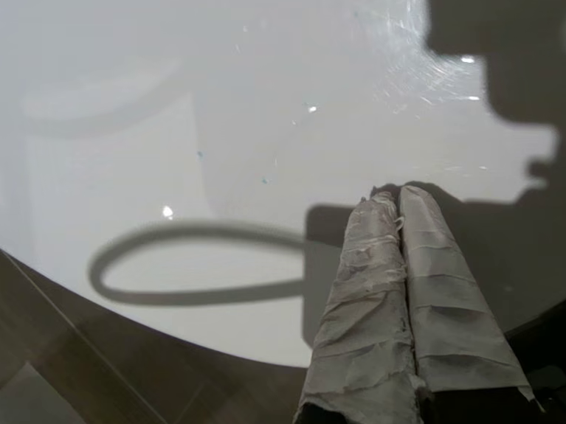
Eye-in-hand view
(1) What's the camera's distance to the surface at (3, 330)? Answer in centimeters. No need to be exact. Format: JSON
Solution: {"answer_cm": 60}
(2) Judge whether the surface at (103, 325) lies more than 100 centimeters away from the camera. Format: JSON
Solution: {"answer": false}
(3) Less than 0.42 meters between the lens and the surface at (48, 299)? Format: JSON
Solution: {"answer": false}
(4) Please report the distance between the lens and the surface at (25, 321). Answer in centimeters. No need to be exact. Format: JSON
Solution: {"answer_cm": 62}
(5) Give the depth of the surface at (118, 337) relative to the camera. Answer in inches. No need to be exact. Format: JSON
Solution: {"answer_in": 27}
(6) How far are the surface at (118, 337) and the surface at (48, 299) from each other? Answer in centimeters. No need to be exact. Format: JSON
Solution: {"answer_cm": 10}
